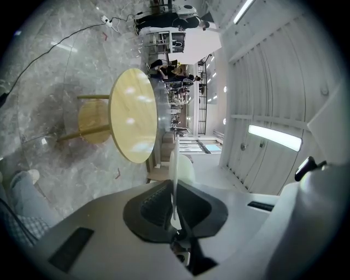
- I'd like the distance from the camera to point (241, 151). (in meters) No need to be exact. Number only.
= 2.0
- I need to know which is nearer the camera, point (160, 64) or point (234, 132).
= point (160, 64)
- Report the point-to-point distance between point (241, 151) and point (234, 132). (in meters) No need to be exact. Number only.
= 0.7
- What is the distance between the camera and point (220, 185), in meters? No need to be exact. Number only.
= 2.1
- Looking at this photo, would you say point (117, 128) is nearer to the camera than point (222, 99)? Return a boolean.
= True
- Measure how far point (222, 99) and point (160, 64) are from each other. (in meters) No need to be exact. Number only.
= 5.3
